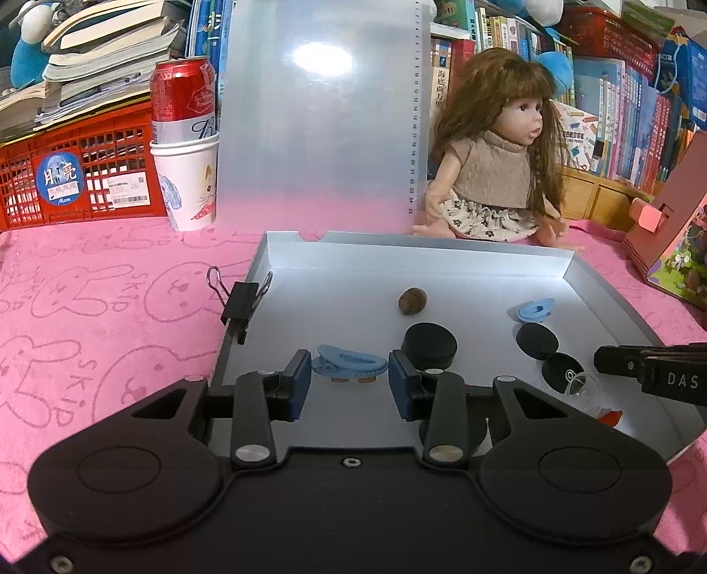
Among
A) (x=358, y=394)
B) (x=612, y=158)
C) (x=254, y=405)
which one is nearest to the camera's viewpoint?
(x=254, y=405)

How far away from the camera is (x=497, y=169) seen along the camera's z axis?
33.0cm

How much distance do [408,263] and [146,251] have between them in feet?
0.810

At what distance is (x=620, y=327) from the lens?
0.210 metres

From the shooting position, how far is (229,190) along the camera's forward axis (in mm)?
315

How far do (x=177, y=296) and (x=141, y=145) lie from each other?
0.714 feet

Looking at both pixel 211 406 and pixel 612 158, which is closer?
pixel 211 406

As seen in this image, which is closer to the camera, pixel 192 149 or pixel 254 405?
pixel 254 405

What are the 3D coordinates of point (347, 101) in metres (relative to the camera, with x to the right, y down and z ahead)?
(-0.005, -0.182, 0.307)

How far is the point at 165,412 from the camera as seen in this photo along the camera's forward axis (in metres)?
0.075

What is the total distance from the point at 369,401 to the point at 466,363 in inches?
2.73

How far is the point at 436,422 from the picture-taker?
0.070 m

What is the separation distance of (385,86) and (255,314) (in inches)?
10.38

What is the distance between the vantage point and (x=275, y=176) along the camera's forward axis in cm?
31.9

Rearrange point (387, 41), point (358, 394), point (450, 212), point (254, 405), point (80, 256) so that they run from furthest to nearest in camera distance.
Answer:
point (450, 212), point (387, 41), point (80, 256), point (358, 394), point (254, 405)

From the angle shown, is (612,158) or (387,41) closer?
(387,41)

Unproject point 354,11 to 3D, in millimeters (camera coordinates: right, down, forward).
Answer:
(3, -292, 274)

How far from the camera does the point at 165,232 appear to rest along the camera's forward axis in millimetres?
314

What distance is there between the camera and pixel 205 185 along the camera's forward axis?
0.306 m

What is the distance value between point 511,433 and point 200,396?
0.079 meters

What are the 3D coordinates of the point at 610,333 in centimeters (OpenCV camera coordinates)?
(22.8, 4.9, 22.2)

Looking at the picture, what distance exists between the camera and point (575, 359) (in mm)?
197

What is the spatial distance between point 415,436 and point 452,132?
308 mm
